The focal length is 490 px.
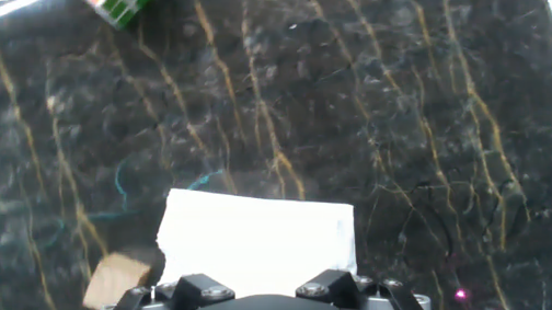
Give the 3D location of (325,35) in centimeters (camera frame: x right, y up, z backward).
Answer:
(3.6, 8.6, -35.2)

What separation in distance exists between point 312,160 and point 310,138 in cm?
1.6

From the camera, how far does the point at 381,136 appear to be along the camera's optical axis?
354mm

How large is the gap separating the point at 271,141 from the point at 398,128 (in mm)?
91

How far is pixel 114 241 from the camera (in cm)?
35.2

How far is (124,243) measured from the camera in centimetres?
35.2

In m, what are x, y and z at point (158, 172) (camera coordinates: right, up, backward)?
(-0.084, -0.012, -0.352)

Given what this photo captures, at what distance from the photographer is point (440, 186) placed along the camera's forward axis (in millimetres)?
355

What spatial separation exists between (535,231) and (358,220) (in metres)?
0.126

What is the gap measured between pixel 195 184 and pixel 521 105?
0.786ft

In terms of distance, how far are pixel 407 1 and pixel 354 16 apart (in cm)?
4.0

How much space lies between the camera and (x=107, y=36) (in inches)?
13.78

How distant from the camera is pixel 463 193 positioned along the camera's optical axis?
0.355 m

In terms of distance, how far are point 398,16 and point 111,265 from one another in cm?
26.1

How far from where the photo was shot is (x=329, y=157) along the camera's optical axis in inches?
13.92

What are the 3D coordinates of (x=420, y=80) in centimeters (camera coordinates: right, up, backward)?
(10.3, 5.3, -35.4)

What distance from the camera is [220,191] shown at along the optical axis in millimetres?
353

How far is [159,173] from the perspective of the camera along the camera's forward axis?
352 millimetres
